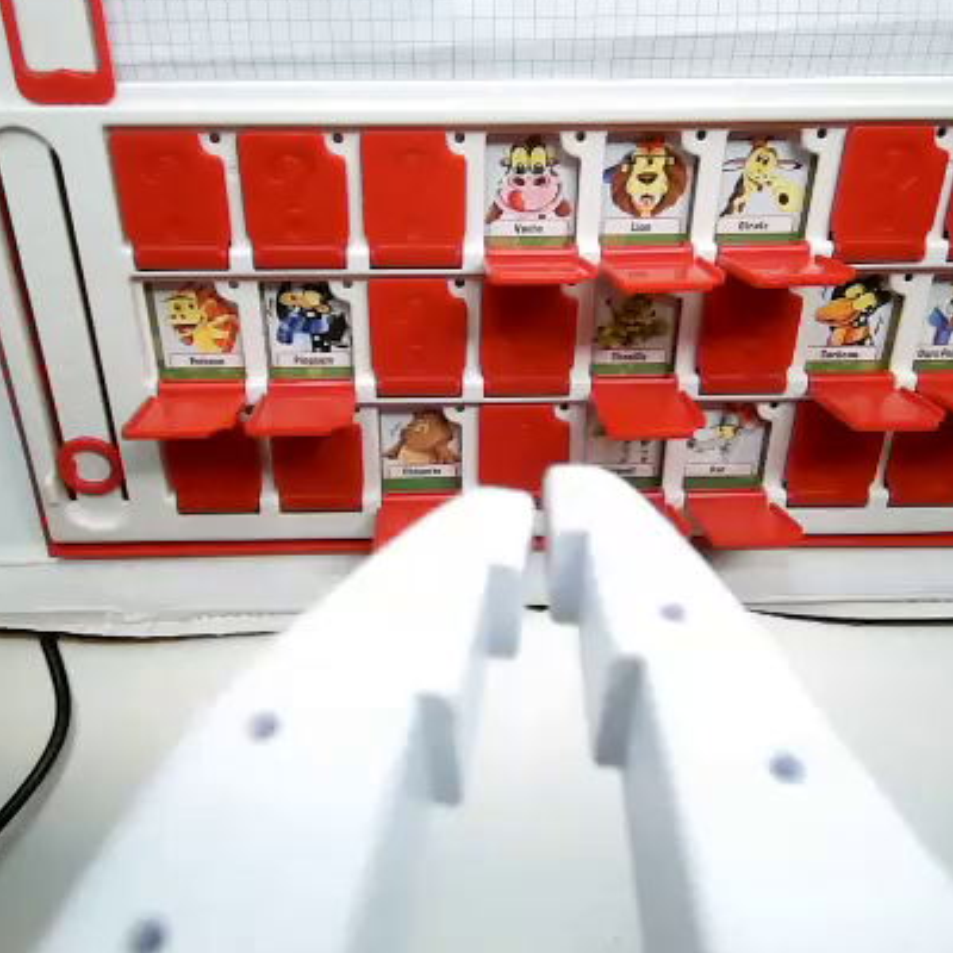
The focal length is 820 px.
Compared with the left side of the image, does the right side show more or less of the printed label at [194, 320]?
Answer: less
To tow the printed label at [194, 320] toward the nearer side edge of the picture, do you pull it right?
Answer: no
